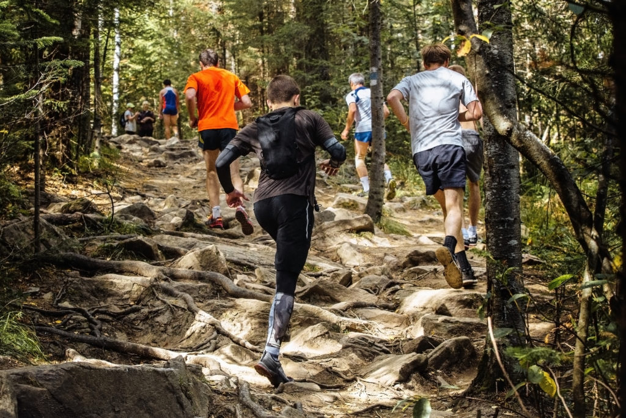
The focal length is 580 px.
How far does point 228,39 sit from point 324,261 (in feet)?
56.6

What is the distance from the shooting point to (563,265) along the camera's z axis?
18.9 feet

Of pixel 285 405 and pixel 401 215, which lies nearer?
pixel 285 405

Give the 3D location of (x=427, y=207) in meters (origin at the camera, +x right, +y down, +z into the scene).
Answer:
(2.91, -0.05, 14.73)

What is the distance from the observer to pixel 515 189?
3.72 meters

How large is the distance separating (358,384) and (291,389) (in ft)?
1.98

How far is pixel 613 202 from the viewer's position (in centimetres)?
402

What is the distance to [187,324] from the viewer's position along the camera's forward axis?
204 inches

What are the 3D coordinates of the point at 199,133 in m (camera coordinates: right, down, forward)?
(-1.68, -1.12, 8.60)

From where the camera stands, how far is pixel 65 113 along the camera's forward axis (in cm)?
1008

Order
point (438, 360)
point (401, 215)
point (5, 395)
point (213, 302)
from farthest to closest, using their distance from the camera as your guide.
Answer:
point (401, 215), point (213, 302), point (438, 360), point (5, 395)

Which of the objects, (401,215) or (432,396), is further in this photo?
(401,215)

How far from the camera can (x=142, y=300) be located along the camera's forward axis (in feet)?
18.0

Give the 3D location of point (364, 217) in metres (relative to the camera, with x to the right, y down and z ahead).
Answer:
(0.87, 0.15, 9.87)

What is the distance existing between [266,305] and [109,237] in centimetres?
252

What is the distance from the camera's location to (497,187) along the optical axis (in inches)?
147

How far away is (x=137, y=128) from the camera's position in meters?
23.5

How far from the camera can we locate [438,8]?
15.0 metres

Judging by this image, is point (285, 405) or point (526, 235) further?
point (526, 235)

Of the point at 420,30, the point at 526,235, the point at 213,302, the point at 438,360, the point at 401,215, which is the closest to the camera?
the point at 438,360

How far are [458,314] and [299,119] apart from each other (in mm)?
2656

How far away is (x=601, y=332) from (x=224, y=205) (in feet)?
31.1

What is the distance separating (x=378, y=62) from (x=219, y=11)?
21.9 metres
